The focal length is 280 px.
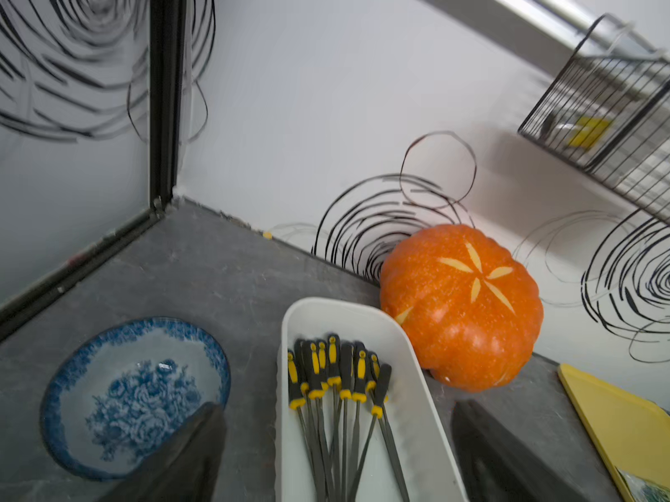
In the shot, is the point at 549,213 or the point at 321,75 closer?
the point at 321,75

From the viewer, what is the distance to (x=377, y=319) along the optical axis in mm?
365

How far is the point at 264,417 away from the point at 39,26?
39.6cm

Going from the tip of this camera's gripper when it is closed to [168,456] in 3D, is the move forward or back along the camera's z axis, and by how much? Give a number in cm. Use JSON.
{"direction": "back", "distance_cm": 2.7}

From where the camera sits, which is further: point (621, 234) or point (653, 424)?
point (653, 424)

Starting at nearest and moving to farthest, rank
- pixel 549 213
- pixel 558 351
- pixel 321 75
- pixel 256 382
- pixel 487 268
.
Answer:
1. pixel 256 382
2. pixel 487 268
3. pixel 321 75
4. pixel 549 213
5. pixel 558 351

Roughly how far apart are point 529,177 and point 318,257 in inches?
14.53

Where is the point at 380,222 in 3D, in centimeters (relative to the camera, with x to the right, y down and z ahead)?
(8.2, -4.7, 50.4)

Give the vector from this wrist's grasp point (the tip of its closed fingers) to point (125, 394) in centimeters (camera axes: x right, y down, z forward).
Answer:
(-18.0, 6.4, 14.5)

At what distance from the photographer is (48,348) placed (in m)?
0.252

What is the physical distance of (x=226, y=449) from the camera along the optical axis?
0.251 metres

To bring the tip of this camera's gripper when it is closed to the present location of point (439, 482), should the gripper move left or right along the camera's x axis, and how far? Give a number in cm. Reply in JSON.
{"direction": "right", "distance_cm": 9.7}

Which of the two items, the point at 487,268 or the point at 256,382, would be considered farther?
the point at 487,268

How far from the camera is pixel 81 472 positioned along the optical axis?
0.555 ft

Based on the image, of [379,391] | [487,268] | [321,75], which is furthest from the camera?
[321,75]

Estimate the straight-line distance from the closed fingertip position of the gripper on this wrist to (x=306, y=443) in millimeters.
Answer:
228

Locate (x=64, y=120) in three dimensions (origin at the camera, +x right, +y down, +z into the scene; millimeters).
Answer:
(-287, -130, 302)

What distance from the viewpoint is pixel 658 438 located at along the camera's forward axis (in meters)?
0.494

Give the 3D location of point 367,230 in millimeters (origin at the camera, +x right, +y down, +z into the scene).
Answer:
(60, -35, 512)

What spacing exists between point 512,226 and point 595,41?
246mm

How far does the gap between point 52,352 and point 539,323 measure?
0.534 metres

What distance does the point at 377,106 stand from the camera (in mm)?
420

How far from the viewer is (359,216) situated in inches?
19.77

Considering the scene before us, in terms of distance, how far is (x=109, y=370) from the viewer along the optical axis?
0.235 metres

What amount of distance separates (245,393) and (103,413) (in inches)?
4.60

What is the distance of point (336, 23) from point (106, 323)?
1.432 ft

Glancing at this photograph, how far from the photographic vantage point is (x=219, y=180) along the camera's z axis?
0.497 m
